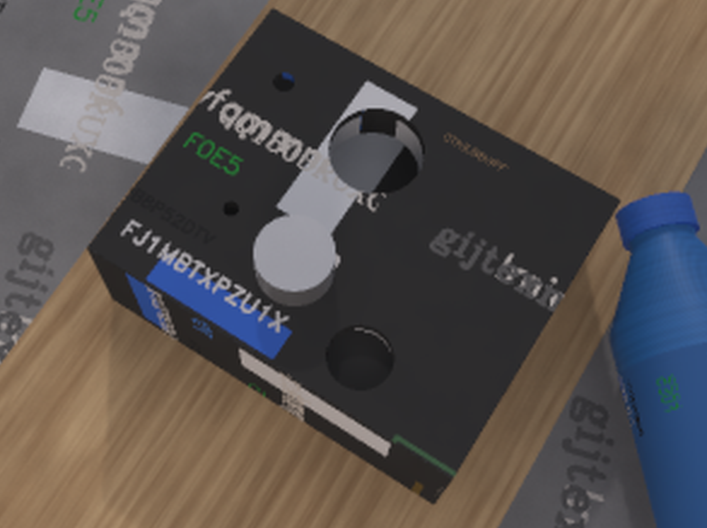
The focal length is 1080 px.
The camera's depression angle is 69°.
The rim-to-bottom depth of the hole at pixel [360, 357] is 0.7 cm.
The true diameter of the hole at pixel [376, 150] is 3.7 cm.
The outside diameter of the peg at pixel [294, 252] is 2.9 cm.
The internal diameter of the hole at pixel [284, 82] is 0.9 cm.
